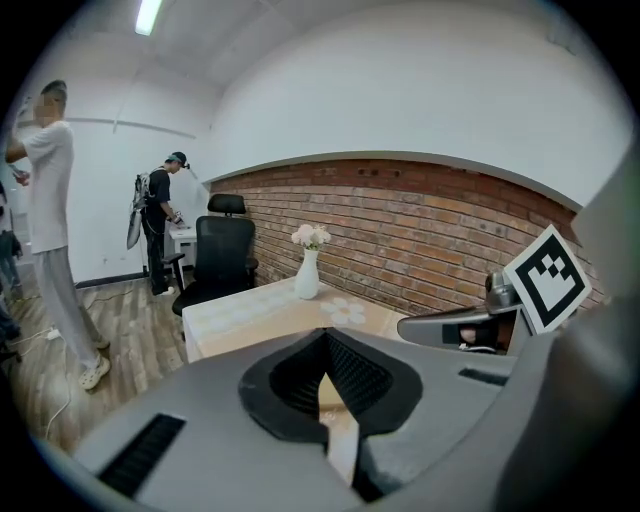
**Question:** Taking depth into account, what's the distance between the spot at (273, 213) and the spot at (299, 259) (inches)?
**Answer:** 17.6 in

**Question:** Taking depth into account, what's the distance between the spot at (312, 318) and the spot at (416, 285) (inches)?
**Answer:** 21.2 in

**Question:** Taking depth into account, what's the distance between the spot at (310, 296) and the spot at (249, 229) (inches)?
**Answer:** 37.9 in

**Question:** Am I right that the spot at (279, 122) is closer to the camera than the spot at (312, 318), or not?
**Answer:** No

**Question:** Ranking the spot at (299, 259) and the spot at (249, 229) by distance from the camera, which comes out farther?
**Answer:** The spot at (249, 229)

